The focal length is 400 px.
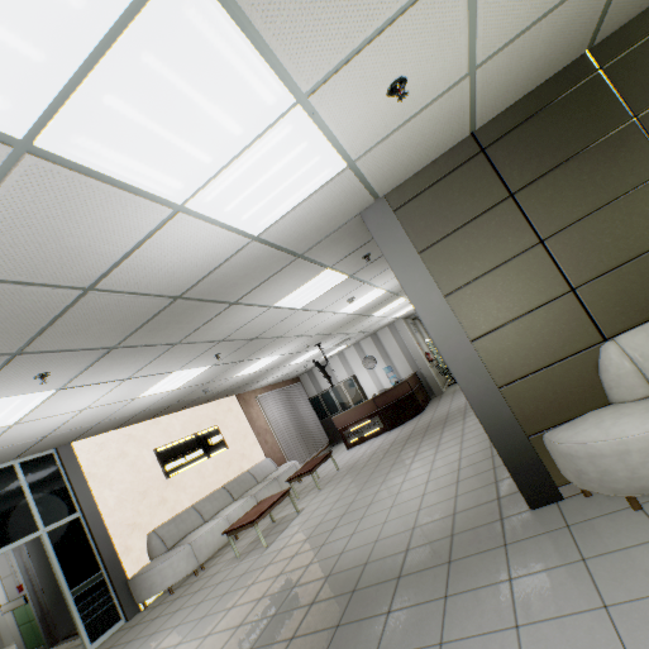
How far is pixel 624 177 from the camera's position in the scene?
358 centimetres

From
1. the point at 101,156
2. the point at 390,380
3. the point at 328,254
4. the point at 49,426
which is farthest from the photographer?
the point at 390,380

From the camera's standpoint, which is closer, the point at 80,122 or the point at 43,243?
the point at 80,122

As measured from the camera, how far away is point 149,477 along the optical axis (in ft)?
27.4

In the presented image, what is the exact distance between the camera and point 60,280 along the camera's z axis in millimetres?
2662

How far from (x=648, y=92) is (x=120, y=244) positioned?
4231mm

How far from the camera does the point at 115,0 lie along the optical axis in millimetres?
1445

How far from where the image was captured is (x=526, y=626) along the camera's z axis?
2384mm

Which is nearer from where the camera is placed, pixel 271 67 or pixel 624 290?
pixel 271 67

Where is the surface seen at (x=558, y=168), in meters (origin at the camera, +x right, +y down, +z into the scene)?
(2.00, -1.32, 3.74)

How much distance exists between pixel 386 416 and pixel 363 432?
919mm

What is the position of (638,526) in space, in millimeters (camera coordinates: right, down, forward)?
(2145, 1400, 2826)

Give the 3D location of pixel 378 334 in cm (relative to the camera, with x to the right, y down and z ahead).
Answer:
(213, 46, 1641)

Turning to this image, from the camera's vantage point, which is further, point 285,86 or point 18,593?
point 18,593

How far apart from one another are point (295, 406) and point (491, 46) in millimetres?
13822

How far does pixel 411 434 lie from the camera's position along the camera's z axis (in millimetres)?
10410

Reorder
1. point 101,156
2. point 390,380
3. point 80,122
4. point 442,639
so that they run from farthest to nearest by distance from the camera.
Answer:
1. point 390,380
2. point 442,639
3. point 101,156
4. point 80,122

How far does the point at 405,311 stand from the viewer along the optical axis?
48.7ft

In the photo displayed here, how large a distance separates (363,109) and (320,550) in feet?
16.9

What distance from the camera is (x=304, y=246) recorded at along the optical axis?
4.34m

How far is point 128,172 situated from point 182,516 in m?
8.14

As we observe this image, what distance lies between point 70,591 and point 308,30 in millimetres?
8011

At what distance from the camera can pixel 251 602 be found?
4695 mm
